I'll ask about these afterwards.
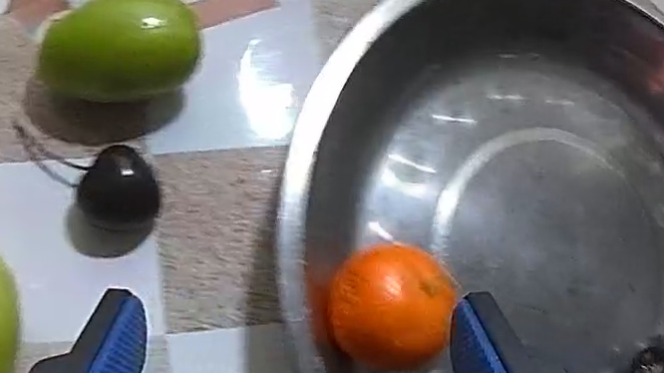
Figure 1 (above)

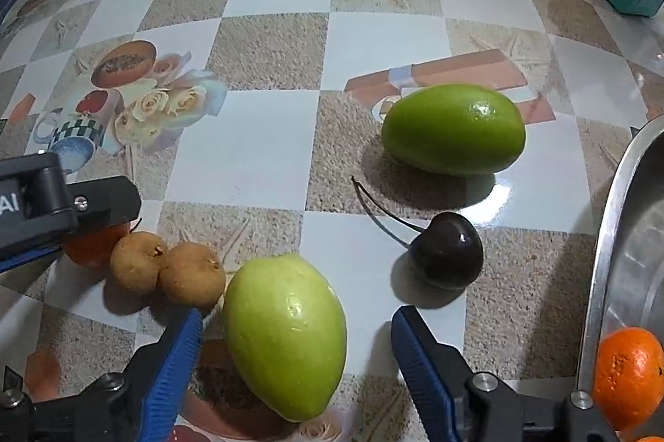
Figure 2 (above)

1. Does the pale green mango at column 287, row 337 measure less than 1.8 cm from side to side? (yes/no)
no
